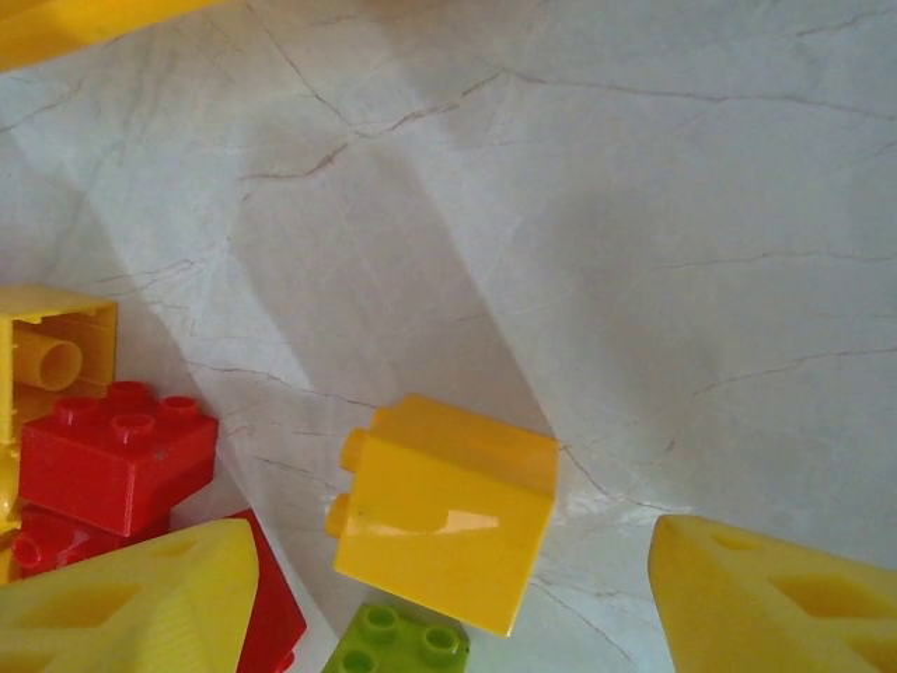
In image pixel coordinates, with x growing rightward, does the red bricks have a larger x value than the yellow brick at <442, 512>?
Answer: No
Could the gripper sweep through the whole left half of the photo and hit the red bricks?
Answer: Yes
